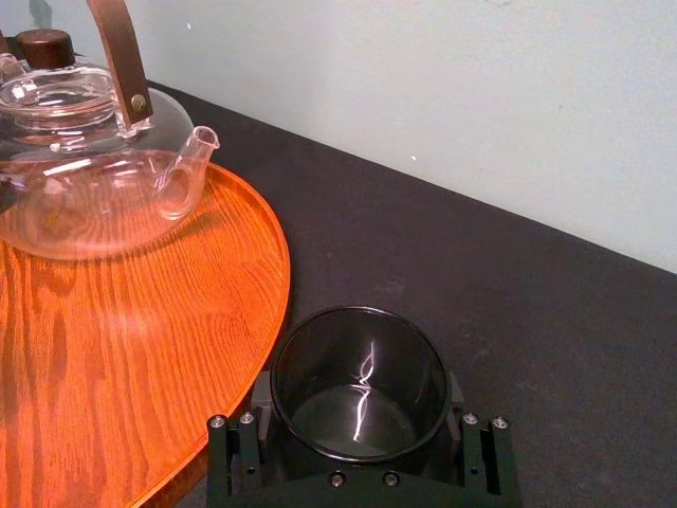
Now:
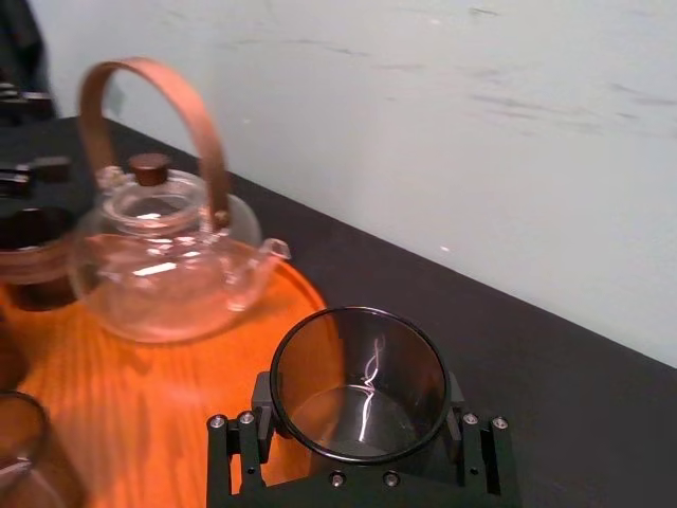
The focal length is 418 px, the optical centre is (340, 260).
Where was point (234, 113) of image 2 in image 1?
[173, 17]
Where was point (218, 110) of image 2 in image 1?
[155, 15]
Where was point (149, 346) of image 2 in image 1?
[71, 264]
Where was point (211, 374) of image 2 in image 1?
[143, 291]
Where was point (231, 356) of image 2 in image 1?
[167, 272]
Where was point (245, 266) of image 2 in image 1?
[175, 163]
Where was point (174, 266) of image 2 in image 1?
[86, 165]
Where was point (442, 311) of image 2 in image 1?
[408, 221]
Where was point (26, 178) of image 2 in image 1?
out of view
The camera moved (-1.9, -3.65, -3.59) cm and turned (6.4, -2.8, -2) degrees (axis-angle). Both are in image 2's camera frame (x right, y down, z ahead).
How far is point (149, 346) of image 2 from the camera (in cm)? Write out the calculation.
Same point in image 1: (71, 264)
Lens distortion: small
With the camera's turn undone = (71, 264) rotated by (-6.4, 2.8, 2) degrees = (97, 301)
Disparity in x = 97 − 149 = -52 px
Pixels from centre = 97 − 340 = -243 px
Depth = (focal length × move right − pixels from centre × move ahead) / disparity = (418 × (-1.9) − (-243) × (-3.59)) / (-52) = (-794.2 − 872.37) / (-52) = -1666.57 / (-52) = 32.0 cm
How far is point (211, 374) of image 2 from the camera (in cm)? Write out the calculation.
Same point in image 1: (143, 291)
Lens distortion: small
With the camera's turn undone = (143, 291) rotated by (-6.4, 2.8, 2) degrees = (163, 331)
Disparity in x = 163 − 211 = -48 px
Pixels from centre = 163 − 340 = -177 px
Depth = (focal length × move right − pixels from centre × move ahead) / disparity = (418 × (-1.9) − (-177) × (-3.59)) / (-48) = (-794.2 − 635.43) / (-48) = -1429.63 / (-48) = 29.8 cm
